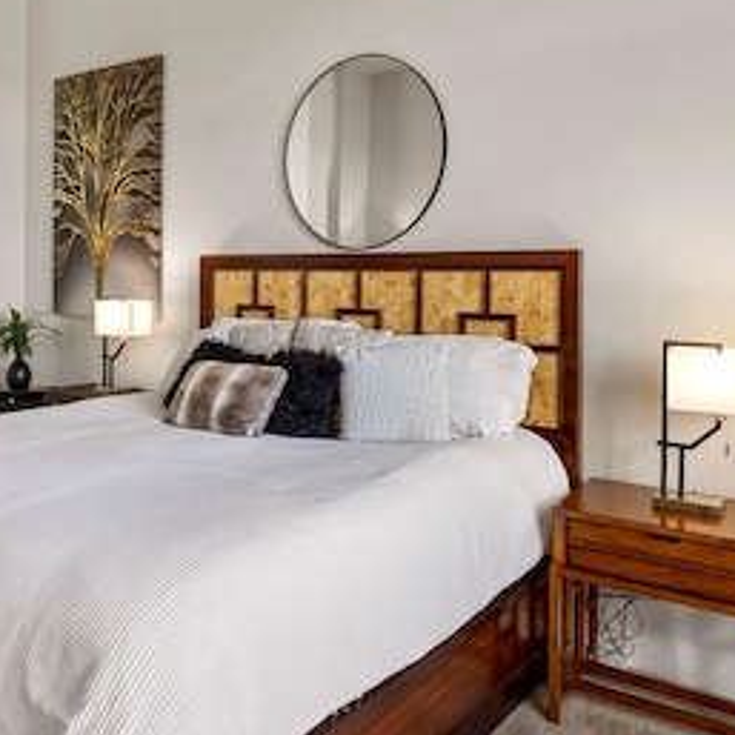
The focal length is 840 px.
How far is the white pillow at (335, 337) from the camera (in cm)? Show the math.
Opposite edges: (293, 331), (391, 338)
Actual size ≈ 36.8 cm
Size in the image = √((391 − 293)² + (338 − 331)²) = 98 px
Depth = focal length × actual size ÷ size in the image = 840 × 36.8 ÷ 98 = 315.4 cm
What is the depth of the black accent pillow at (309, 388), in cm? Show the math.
Opposite edges: (303, 349), (303, 438)
Actual size ≈ 30.2 cm
Size in the image = 438 − 349 = 89 px
Depth = focal length × actual size ÷ size in the image = 840 × 30.2 ÷ 89 = 285.0 cm
